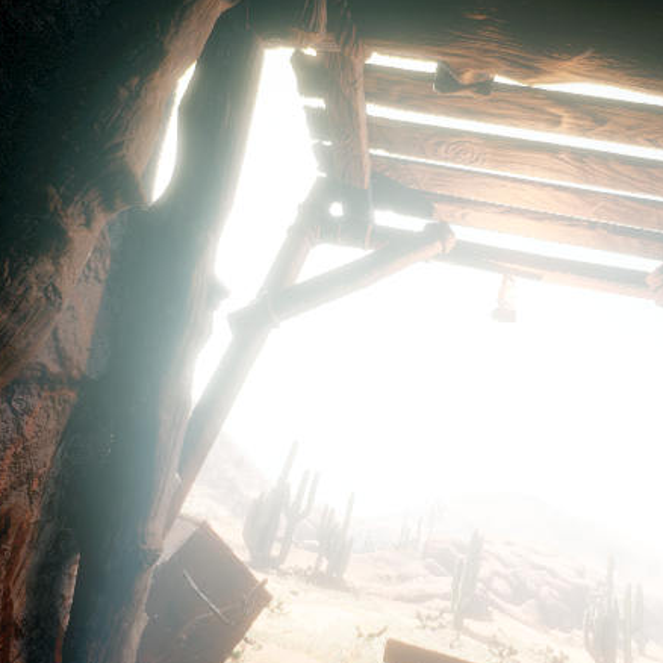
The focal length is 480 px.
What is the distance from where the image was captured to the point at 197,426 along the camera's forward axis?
411cm

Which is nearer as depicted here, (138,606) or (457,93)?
(457,93)

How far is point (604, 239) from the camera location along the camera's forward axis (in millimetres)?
4136

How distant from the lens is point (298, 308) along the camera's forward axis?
4.31 meters

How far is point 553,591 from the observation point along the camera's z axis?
27.2m

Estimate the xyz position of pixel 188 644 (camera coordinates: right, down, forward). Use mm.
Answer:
(-1091, 2450, 4103)

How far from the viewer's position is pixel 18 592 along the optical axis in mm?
2470

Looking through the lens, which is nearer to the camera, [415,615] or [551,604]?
[415,615]

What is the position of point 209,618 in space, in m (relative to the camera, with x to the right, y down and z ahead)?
(-0.95, 2.30, 4.17)

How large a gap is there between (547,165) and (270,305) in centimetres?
255

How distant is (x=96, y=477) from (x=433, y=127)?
10.8 ft

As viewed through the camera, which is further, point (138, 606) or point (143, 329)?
point (138, 606)

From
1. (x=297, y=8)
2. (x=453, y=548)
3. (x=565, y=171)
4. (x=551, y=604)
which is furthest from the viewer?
(x=453, y=548)

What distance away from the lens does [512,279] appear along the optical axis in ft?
14.3

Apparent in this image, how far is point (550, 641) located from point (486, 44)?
91.2ft

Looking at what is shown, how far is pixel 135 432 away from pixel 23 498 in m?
0.53

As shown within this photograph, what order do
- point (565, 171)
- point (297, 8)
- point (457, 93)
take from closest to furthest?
1. point (297, 8)
2. point (457, 93)
3. point (565, 171)

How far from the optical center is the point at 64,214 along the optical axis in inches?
69.2

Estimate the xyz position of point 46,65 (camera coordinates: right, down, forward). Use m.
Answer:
(-1.03, -0.98, 1.87)

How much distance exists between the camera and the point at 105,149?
1889 millimetres

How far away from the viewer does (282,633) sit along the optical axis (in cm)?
1050

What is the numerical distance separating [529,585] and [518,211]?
29850mm

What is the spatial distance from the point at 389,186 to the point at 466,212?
2.53ft
